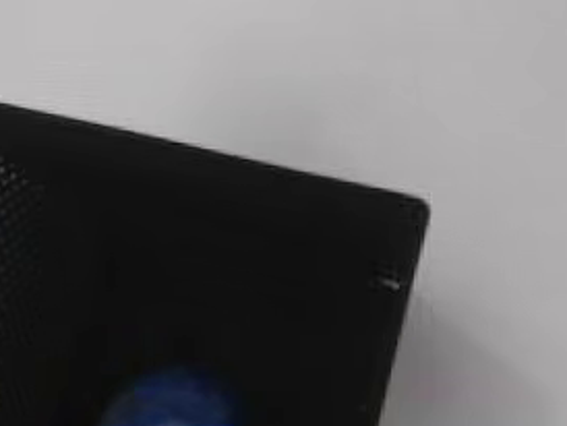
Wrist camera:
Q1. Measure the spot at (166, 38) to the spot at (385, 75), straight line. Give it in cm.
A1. 5.6 centimetres

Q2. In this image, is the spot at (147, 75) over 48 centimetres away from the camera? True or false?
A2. false

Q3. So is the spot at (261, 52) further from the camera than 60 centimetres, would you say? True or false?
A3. false

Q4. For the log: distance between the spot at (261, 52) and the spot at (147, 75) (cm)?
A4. 2.9 centimetres

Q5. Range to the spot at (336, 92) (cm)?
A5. 25.2 centimetres

